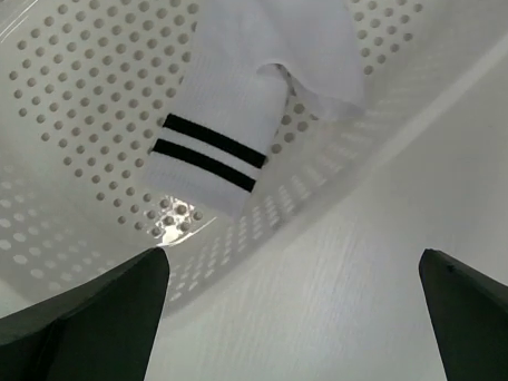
- How far into the scene is the white basket at 69,25, counting from the camera, in millimetres? Digits only.
= 286
- gripper has to go right for the white basket at 69,25? (yes/no)
= no
